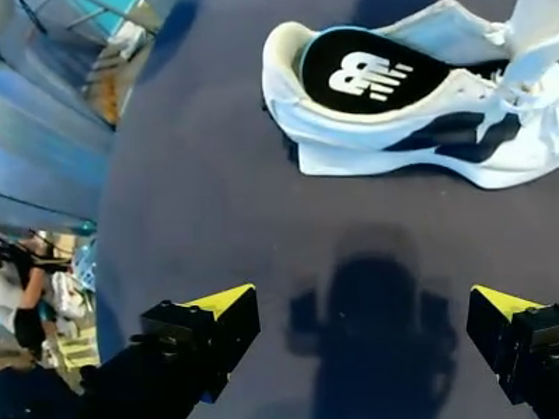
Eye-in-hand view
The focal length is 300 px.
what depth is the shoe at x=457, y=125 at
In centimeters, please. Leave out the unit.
14.7
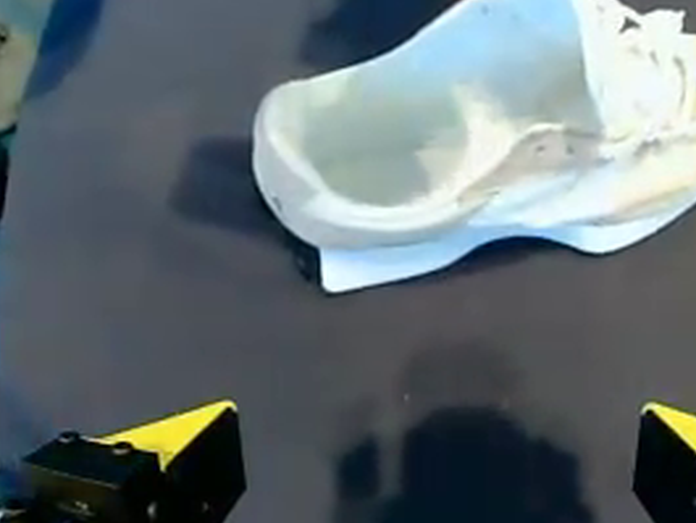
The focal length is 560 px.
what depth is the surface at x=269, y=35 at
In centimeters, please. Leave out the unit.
37.1
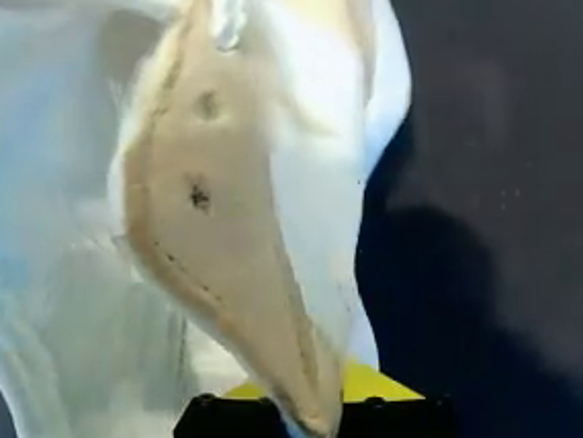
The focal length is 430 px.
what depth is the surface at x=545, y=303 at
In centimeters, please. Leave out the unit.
18.4
